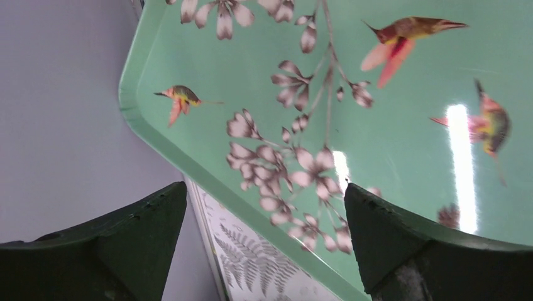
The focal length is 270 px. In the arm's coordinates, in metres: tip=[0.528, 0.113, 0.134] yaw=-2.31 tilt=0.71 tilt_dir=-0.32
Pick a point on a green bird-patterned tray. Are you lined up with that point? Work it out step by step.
Green bird-patterned tray: pixel (367, 93)
Spot straight below the gripper: (304, 147)
Offset right in the picture ≈ 0.051 m
Offset up in the picture ≈ 0.049 m
Picture right, in the arm's axes = (cos(yaw), sin(yaw)) = (cos(-2.31), sin(-2.31)) = (-0.674, -0.739)
Picture up, in the arm's axes = (-sin(yaw), cos(yaw)) = (0.739, -0.674)
Move = offset right · picture right + offset up · picture up = 0.051 · (-0.674, -0.739) + 0.049 · (0.739, -0.674) = (0.002, -0.071) m
Target = tip + move = (0.528, 0.113) + (0.002, -0.071) = (0.530, 0.042) m
Length of the move = √(0.002² + (-0.071)²) = 0.071 m
Lined up (within 0.02 m)? 0.071 ≥ 0.02, so no
